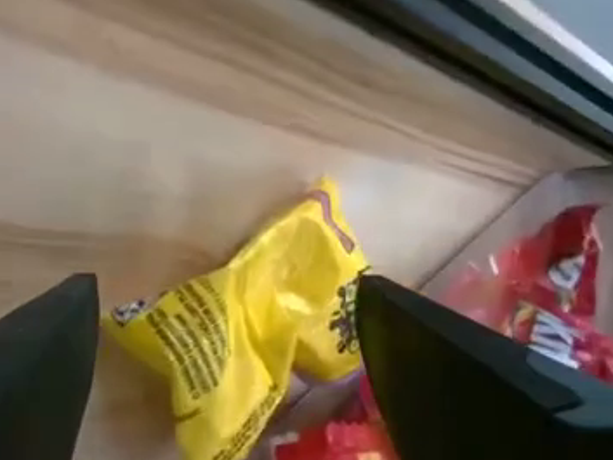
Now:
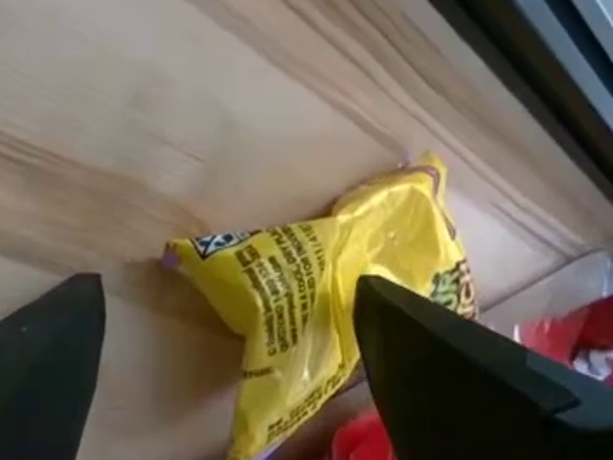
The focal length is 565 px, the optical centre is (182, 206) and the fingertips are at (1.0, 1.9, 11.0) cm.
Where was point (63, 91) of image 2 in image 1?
[66, 183]
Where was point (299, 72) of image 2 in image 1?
[249, 111]
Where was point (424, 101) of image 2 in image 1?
[362, 100]
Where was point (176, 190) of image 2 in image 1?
[170, 231]
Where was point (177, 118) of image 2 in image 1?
[159, 176]
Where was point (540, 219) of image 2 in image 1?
[490, 163]
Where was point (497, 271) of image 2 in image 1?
[461, 216]
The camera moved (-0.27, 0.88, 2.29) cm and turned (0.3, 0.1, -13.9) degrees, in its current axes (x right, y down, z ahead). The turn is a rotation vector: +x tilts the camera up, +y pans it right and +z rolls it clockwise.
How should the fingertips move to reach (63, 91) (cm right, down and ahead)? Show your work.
Same point in image 1: (66, 183)
Lens distortion: small
Without the rotation = (66, 183) rotated by (-0.3, -0.1, 13.9) degrees = (74, 159)
Disparity in y = 159 - 91 = 68 px
Pixels from centre = 159 - 206 = -47 px
Depth = (focal length × move down - pixels from centre × move ahead) / disparity = (565 × 0.88 - (-47) × 2.29) / 68 = (497.2 - (-107.63)) / 68 = 604.83 / 68 = 8.9 cm
Right of the camera = (x - centre x) × depth / focal length = (63 - 182) × 8.9 / 565 = -1.9 cm
Down from the camera = (y - centre y) × depth / focal length = (91 - 206) × 8.9 / 565 = -1.8 cm
From the fingertips = (right, down, depth) - fingertips = (-1.9, -1.8, 8.9) - (1.0, 1.9, 11.0) = (-2.9, -3.7, -2.1) cm
Between the fingers? no
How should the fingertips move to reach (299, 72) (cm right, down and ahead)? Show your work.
Same point in image 1: (249, 111)
Lens distortion: small
Without the rotation = (249, 111) rotated by (-0.3, -0.1, 13.9) degrees = (268, 133)
Disparity in y = 133 - 72 = 61 px
Pixels from centre = 133 - 206 = -73 px
Depth = (focal length × move down - pixels from centre × move ahead) / disparity = (565 × 0.88 - (-73) × 2.29) / 61 = (497.2 - (-167.17)) / 61 = 664.37 / 61 = 10.9 cm
Right of the camera = (x - centre x) × depth / focal length = (299 - 182) × 10.9 / 565 = 2.3 cm
Down from the camera = (y - centre y) × depth / focal length = (72 - 206) × 10.9 / 565 = -2.6 cm
From the fingertips = (right, down, depth) - fingertips = (2.3, -2.6, 10.9) - (1.0, 1.9, 11.0) = (1.3, -4.5, -0.1) cm
Between the fingers? no
